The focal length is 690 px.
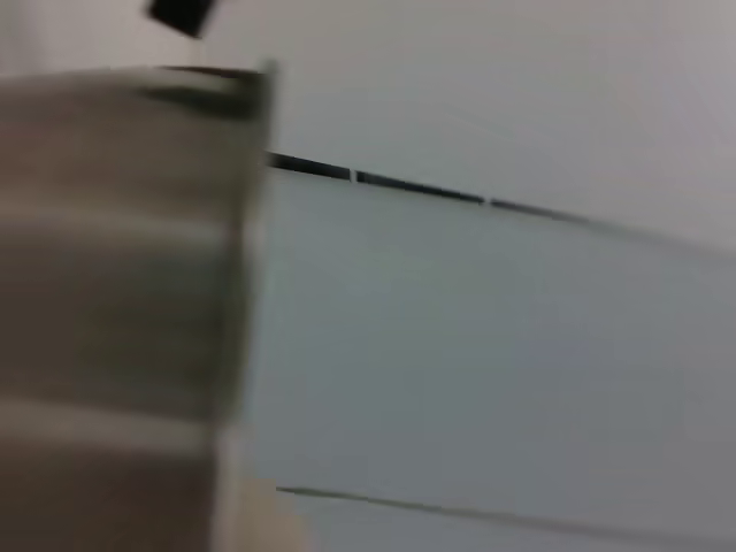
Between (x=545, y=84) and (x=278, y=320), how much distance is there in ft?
1.338

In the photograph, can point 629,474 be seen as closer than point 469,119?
Yes

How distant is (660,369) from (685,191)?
0.275 meters

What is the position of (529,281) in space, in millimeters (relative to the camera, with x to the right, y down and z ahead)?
(178, 4, 808)

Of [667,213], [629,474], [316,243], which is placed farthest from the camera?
[667,213]

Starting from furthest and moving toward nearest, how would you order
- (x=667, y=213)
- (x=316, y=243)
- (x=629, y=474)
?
(x=667, y=213)
(x=316, y=243)
(x=629, y=474)

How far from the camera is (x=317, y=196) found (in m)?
0.828

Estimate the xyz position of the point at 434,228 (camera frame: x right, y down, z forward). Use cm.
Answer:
(7.0, -5.9, 83.6)

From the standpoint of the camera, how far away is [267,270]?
28.57 inches

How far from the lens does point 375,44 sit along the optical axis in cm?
76.8

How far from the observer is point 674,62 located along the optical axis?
30.97 inches

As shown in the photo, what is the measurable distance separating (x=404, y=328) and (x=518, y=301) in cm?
14.9

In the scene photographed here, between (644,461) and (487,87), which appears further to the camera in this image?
(487,87)

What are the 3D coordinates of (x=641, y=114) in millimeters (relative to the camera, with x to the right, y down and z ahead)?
(314, -193, 832)

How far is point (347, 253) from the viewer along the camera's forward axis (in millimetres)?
770

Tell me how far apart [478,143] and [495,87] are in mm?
72

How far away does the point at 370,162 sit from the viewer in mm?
863

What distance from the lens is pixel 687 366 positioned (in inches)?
30.46

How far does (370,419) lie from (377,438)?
0.067 ft

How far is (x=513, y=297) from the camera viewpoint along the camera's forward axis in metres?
0.782

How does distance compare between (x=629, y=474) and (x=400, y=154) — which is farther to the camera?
(x=400, y=154)

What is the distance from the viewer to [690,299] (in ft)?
2.825

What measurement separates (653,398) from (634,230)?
0.274 m
